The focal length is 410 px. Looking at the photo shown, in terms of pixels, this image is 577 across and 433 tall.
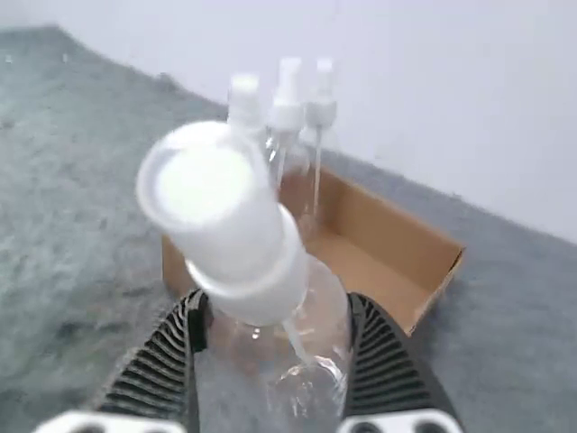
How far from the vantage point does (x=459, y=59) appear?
15.79 inches

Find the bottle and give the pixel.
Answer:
(236, 223)

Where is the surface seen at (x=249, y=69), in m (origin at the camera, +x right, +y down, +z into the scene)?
(-0.062, -0.193, 0.530)

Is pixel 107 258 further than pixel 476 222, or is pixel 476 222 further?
pixel 476 222

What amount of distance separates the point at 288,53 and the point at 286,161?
252mm

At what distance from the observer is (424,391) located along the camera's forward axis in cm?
8.2

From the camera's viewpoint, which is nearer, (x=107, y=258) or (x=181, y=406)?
(x=181, y=406)

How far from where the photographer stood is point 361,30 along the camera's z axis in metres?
0.43

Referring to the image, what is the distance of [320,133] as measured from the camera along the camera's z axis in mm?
317

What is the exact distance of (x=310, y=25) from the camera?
0.46 meters

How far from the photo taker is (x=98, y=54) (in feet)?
2.11

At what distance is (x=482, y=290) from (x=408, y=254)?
7.9 centimetres

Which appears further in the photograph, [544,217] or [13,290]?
[544,217]

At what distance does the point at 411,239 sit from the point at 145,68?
0.50m

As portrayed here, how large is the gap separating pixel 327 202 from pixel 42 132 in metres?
0.30

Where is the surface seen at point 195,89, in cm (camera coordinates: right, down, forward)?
(-14.8, -18.5, 59.1)

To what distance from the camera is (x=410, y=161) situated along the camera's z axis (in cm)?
47.9

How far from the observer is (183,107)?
20.69 inches

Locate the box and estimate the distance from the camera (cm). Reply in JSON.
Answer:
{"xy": [410, 257], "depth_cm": 33.7}
